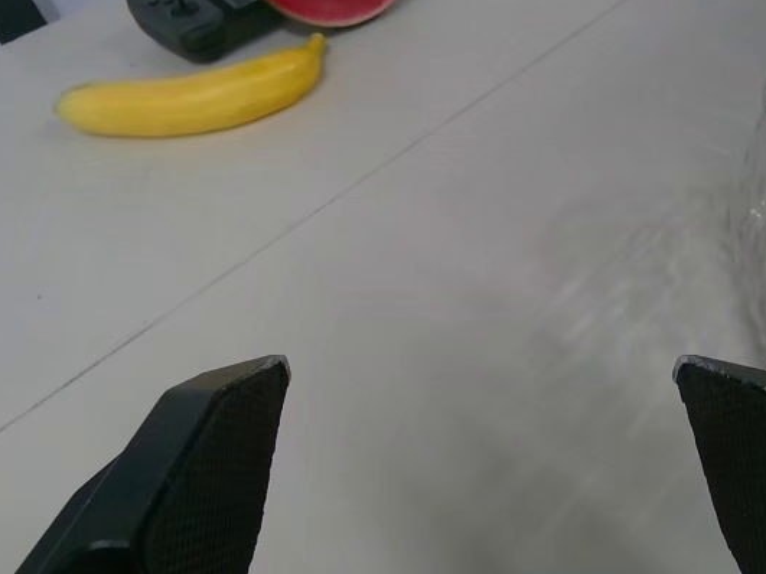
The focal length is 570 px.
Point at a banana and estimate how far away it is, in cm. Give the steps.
Location: (217, 100)
Edges: (70, 125), (321, 69)
Apparent span = √((321 − 70)² + (125 − 69)²) = 257 px
Actual span ≈ 17.2 cm
Distance = focal length × actual span ÷ apparent span = 570 × 17.2 ÷ 257 = 38.1 cm
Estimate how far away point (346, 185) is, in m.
0.318
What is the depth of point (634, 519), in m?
0.187
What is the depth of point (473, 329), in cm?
24.7
